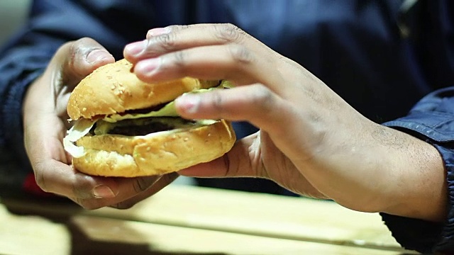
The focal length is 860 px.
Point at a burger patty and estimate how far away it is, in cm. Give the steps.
Position in the image: (141, 125)
Edge pixels: (90, 129), (195, 121)
Apparent size = √((195 - 90)² + (129 - 121)²) = 105 px
Real size ≈ 6.8 cm
Depth = focal length × real size / apparent size = 860 × 6.8 / 105 = 55.7 cm
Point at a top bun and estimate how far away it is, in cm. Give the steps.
Position in the image: (124, 91)
Edge pixels: (70, 97), (218, 81)
Apparent size = √((218 - 70)² + (97 - 81)²) = 149 px
Real size ≈ 9.1 cm
Depth = focal length × real size / apparent size = 860 × 9.1 / 149 = 52.5 cm
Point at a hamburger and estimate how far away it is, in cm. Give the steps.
Position in the image: (138, 125)
Edge pixels: (70, 117), (235, 136)
Apparent size = √((235 - 70)² + (136 - 117)²) = 166 px
Real size ≈ 10.3 cm
Depth = focal length × real size / apparent size = 860 × 10.3 / 166 = 53.4 cm
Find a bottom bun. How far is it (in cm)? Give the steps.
Position in the image: (153, 151)
Edge pixels: (72, 162), (234, 139)
Apparent size = √((234 - 72)² + (162 - 139)²) = 164 px
Real size ≈ 10.1 cm
Depth = focal length × real size / apparent size = 860 × 10.1 / 164 = 53.0 cm
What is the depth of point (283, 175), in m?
0.590
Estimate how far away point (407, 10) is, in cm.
72.9
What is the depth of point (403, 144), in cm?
55.6
